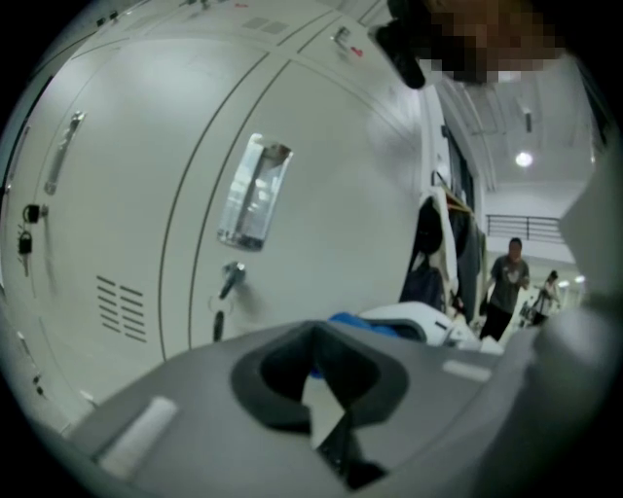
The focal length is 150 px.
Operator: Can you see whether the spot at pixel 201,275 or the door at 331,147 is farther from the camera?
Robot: door at 331,147
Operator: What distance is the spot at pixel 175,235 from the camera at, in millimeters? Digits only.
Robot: 100
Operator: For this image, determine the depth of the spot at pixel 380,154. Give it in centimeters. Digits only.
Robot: 18.2
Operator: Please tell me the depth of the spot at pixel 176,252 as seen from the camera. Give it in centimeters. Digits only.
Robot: 10.2
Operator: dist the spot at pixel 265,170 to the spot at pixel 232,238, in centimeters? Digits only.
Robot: 7.0
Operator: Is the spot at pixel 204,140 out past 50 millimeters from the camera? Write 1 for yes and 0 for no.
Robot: 1
